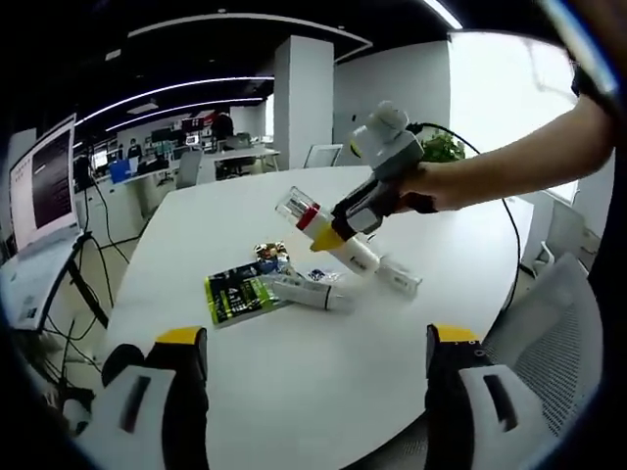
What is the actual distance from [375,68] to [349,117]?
1104 mm

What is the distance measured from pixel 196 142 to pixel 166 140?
0.979 meters

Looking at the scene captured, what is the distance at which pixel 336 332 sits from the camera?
251mm

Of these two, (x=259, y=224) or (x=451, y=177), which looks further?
(x=259, y=224)

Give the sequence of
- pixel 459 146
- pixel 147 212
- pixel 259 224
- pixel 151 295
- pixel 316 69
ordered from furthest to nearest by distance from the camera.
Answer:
pixel 316 69
pixel 147 212
pixel 459 146
pixel 259 224
pixel 151 295

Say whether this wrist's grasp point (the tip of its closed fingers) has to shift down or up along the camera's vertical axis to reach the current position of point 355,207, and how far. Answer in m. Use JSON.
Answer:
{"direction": "up", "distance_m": 0.082}

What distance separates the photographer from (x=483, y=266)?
359mm

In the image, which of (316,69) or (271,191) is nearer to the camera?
(271,191)

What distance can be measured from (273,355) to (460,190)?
29.1 centimetres

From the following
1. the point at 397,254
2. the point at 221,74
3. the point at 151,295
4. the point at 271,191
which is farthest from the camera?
the point at 221,74

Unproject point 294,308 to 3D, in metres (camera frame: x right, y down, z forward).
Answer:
(-0.034, 0.109, 0.288)

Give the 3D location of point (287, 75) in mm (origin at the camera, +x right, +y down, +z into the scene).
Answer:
(-432, -2247, 2288)

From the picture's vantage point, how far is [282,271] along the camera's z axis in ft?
1.178

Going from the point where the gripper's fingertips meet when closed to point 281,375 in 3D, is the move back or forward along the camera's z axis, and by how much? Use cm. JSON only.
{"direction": "forward", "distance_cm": 6.9}

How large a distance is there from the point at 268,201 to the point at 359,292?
491 mm

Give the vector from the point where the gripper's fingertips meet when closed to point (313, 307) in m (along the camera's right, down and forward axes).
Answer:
(-0.003, 0.058, 0.166)

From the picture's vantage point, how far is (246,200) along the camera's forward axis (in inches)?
27.98

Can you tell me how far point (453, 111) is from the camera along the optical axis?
1.848 m

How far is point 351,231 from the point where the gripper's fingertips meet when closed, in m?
0.138

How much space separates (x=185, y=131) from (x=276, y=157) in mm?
2937

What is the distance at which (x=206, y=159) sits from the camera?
208.7cm

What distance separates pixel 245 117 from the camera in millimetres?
5256

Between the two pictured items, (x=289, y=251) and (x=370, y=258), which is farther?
(x=289, y=251)

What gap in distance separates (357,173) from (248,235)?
0.843m

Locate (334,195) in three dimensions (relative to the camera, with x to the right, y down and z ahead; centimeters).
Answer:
(6.1, -14.3, 75.6)

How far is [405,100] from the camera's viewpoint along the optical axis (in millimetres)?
2331

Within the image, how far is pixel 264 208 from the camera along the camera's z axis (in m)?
0.640
